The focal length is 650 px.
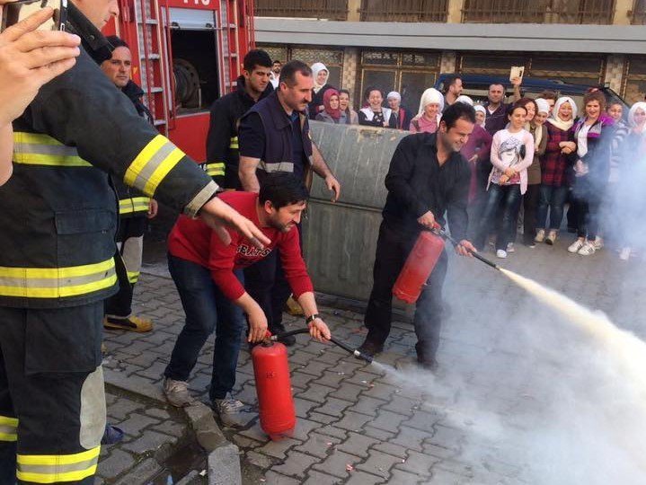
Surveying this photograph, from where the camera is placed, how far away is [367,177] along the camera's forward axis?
5.57 m

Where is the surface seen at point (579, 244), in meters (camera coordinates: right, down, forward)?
(3.26, 0.03, 8.30)

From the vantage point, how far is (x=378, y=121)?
9.25m

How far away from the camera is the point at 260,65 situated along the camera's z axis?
16.3 ft

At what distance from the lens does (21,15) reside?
1182 millimetres

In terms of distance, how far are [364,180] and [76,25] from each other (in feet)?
12.3

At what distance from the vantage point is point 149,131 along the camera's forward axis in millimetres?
1902

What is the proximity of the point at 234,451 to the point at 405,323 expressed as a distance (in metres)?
2.59

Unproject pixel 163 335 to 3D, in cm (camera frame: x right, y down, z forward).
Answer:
(-122, 71, 499)

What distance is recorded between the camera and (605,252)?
27.1 feet

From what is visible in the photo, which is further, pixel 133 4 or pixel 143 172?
pixel 133 4

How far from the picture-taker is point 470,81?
12961 millimetres

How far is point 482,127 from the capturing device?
808 centimetres

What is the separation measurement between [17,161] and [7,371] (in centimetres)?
70

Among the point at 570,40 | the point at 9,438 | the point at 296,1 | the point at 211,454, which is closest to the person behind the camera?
the point at 9,438

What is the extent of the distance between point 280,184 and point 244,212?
1.08 ft

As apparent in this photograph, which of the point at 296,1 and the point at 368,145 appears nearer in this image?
the point at 368,145

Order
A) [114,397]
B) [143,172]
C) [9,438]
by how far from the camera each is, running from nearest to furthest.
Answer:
[143,172] < [9,438] < [114,397]

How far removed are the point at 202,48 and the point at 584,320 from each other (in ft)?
18.5

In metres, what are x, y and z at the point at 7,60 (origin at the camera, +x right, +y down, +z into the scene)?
(-0.58, -0.33, 1.20)

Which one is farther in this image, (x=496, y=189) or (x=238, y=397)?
(x=496, y=189)

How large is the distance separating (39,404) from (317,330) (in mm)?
1602

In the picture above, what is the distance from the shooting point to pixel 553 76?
741 inches
